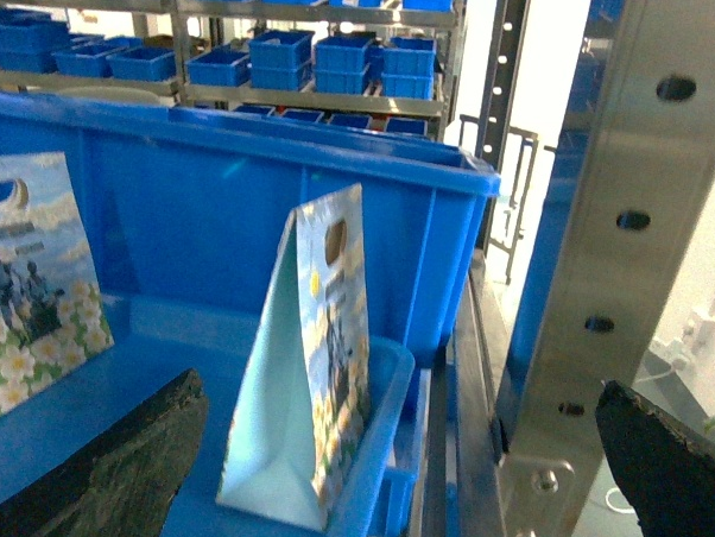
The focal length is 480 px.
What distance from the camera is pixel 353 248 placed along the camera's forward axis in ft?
0.95

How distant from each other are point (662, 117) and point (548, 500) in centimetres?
20.5

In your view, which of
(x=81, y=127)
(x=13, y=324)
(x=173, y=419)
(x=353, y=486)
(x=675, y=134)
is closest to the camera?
(x=173, y=419)

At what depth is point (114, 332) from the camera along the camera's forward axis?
0.41m

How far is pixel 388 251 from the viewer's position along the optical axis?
14.91 inches

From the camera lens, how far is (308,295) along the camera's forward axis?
8.19 inches

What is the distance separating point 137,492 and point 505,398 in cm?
23.8

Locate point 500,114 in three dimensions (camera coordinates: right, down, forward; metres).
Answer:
(0.234, -0.252, 0.787)

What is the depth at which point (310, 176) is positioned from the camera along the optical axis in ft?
1.20

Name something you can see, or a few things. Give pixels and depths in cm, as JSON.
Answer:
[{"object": "steel upright post", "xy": [612, 257], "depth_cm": 20.0}]

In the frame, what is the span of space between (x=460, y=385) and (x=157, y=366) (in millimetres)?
232

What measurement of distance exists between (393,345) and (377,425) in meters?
0.11

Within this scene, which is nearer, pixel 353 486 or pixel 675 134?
pixel 675 134

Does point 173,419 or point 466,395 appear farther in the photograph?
point 466,395

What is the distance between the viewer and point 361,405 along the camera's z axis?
31.0cm

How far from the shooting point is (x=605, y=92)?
0.572 feet

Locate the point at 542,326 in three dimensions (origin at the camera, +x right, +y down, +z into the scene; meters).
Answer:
(0.086, 0.027, 0.221)

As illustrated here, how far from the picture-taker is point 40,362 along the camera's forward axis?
32.4 cm
